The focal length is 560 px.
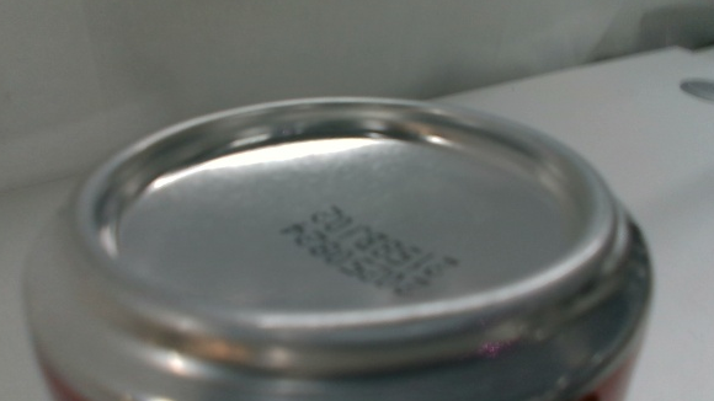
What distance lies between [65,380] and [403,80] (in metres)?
0.34

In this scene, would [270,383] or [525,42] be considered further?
[525,42]

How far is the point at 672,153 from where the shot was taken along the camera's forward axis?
1.404 feet

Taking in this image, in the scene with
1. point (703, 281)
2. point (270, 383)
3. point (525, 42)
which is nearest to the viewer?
point (270, 383)

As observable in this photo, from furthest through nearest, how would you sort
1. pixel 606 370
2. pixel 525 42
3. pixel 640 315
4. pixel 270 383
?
pixel 525 42 → pixel 640 315 → pixel 606 370 → pixel 270 383

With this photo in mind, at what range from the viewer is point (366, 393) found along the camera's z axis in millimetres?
144

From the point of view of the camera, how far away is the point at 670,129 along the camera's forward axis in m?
0.46

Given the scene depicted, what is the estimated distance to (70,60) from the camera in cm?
30.6

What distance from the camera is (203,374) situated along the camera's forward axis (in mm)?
147

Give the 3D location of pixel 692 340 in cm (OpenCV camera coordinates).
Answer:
(15.7, 6.5, 25.7)

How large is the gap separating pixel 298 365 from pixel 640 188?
0.32 meters

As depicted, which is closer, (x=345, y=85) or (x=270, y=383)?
(x=270, y=383)

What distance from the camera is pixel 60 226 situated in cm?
26.0

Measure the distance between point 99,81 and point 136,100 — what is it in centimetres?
2.3

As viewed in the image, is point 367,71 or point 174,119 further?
point 367,71

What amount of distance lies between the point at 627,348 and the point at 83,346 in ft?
0.63

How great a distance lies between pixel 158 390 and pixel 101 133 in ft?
0.74

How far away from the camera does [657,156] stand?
0.42 meters

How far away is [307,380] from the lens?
0.14 m

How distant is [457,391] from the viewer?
161 millimetres

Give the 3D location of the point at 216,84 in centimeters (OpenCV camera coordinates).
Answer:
(-9.0, -7.5, 36.1)

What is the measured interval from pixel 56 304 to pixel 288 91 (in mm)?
233

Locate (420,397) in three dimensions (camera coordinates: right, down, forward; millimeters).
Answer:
(18, 55, 154)
